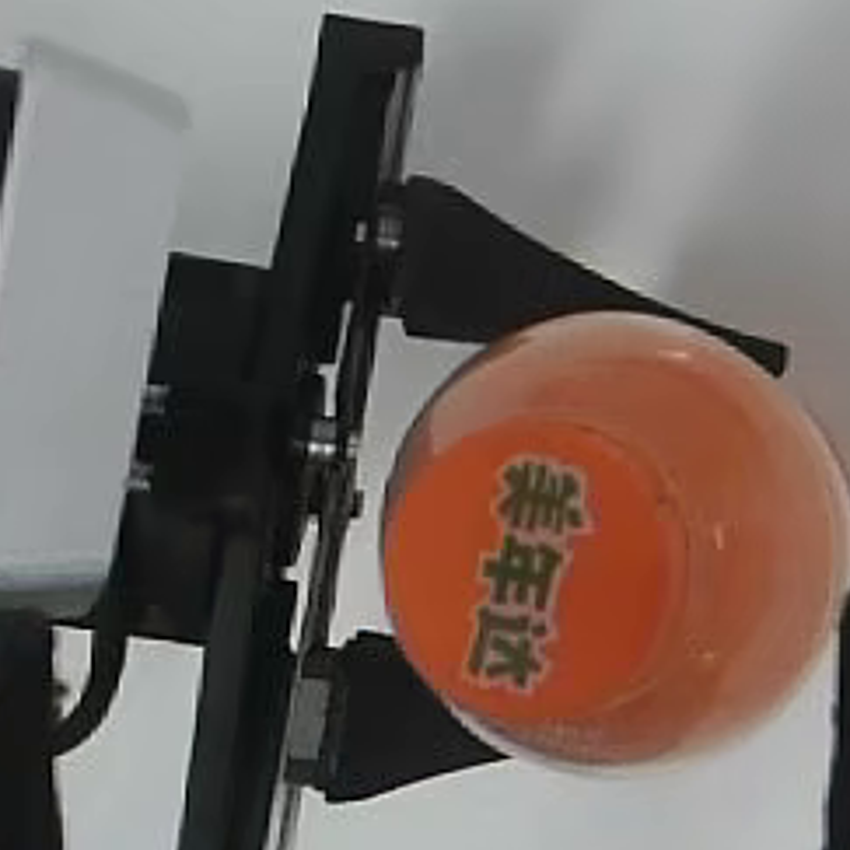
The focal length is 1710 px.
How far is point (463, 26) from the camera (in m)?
0.42
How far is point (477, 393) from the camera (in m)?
0.20
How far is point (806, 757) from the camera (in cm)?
38.6
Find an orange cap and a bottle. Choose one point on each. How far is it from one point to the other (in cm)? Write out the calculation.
Orange cap: pixel (536, 543), depth ≈ 16.4 cm
Bottle: pixel (613, 505), depth ≈ 16.3 cm
Gap in the image plane ≈ 0.8 cm
Depth gap = 16.4 - 16.3 = 0.1 cm
Straight-line distance = √(gap in the image plane² + depth gap²) = √(0.8² + 0.1²) = 0.8 cm
